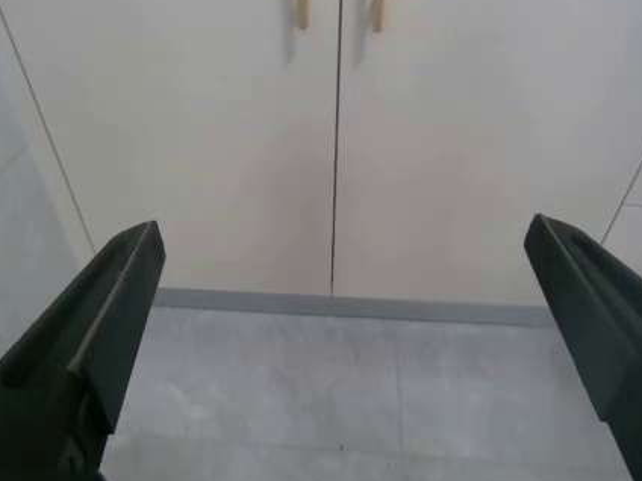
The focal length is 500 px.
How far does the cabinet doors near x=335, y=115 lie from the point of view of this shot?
~66.0 cm
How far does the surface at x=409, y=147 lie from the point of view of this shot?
~68.3 cm
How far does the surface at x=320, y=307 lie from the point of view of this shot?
~100.1 cm
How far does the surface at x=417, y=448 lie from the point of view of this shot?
~81.1 cm
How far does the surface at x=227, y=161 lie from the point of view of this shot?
~71.7 cm
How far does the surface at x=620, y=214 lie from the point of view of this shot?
~73.3 cm
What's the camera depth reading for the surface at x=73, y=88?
~65.9 cm
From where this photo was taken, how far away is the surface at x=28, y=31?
~61.3 cm
